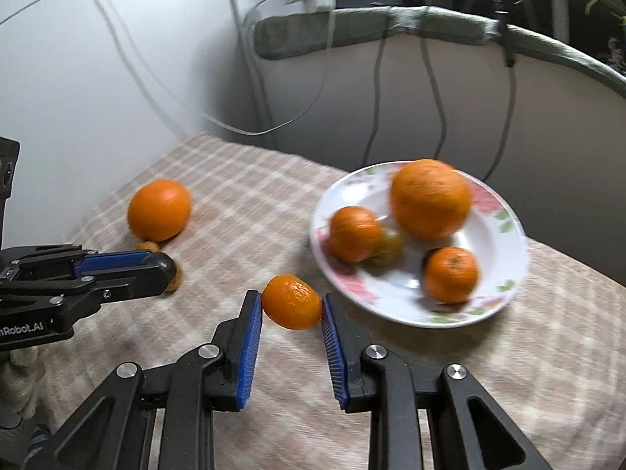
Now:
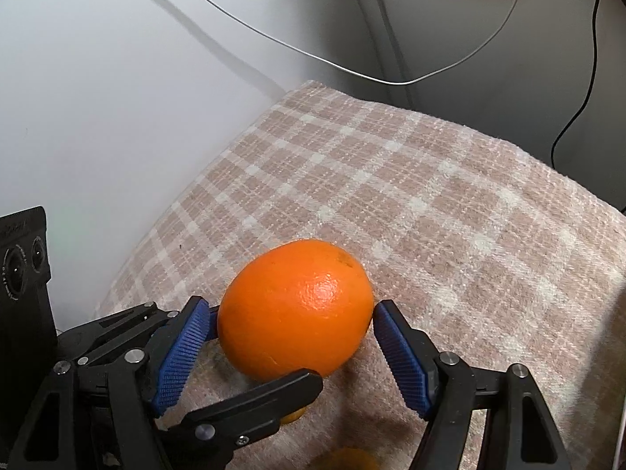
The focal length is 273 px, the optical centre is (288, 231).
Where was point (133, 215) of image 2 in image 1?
[87, 193]
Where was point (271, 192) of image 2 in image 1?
hidden
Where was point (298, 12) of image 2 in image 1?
[205, 87]
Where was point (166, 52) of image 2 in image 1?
[127, 101]
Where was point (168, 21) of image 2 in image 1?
[132, 82]
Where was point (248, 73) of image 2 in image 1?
[168, 122]
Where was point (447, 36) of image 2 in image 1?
[296, 103]
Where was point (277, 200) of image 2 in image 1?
hidden
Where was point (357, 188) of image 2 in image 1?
[204, 179]
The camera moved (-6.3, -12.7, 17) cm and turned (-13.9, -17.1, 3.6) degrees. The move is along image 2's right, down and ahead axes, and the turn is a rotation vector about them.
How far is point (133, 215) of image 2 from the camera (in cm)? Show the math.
Same point in image 1: (87, 193)
Lens distortion: too large to triangulate
Depth ≈ 25.8 cm
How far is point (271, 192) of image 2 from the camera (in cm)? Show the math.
Same point in image 1: hidden, so can't triangulate
Depth ≈ 21.8 cm
